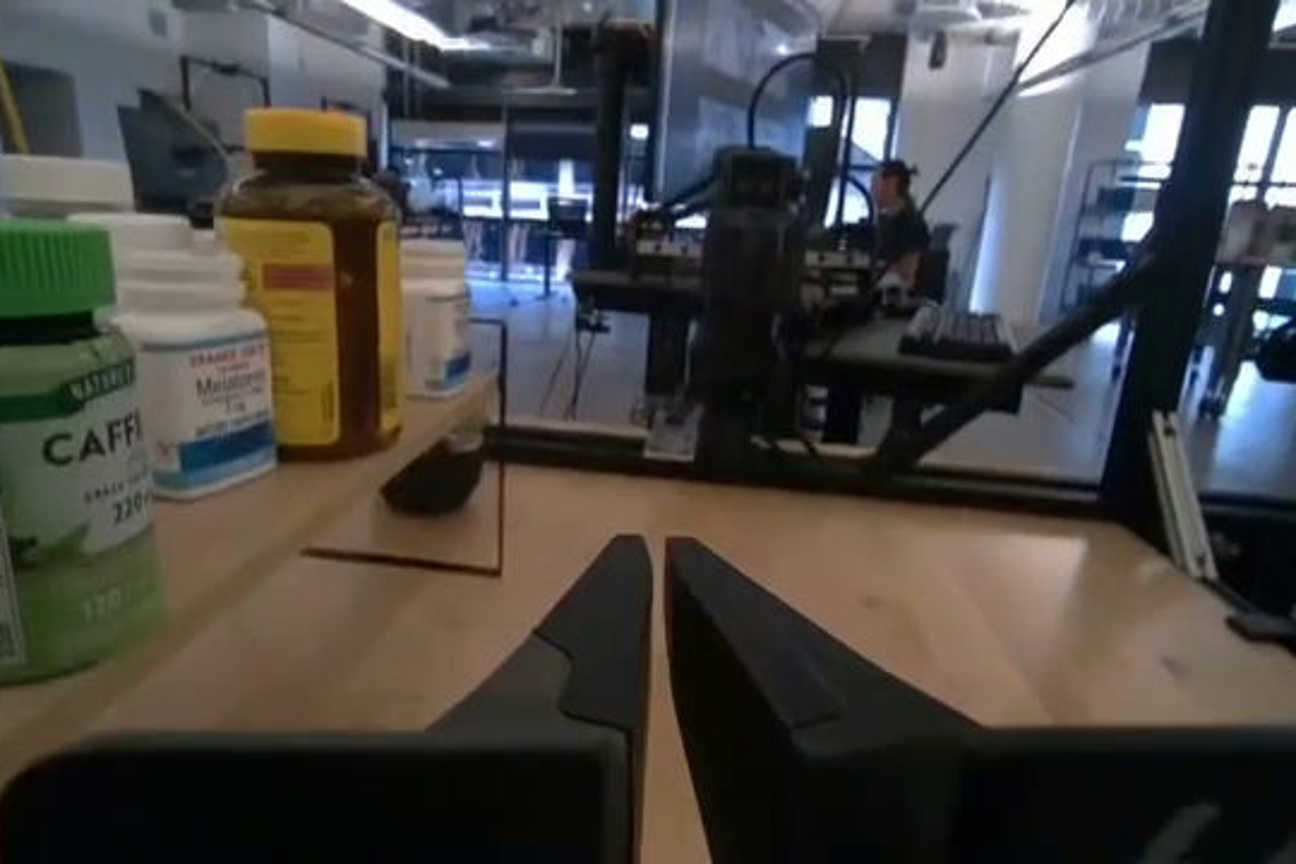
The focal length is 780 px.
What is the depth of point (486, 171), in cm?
496.6
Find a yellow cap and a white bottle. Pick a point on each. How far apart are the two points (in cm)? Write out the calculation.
Yellow cap: at (286, 130), depth ≈ 28.6 cm
White bottle: at (186, 322), depth ≈ 25.2 cm
Offset in the image plane ≈ 7.9 cm
Depth offset = 28.6 − 25.2 = 3.4 cm
Total distance = √(offset in the image plane² + depth offset²) = √(7.9² + 3.4²) = 8.6 cm
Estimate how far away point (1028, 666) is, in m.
0.47
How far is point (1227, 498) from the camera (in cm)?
72.1
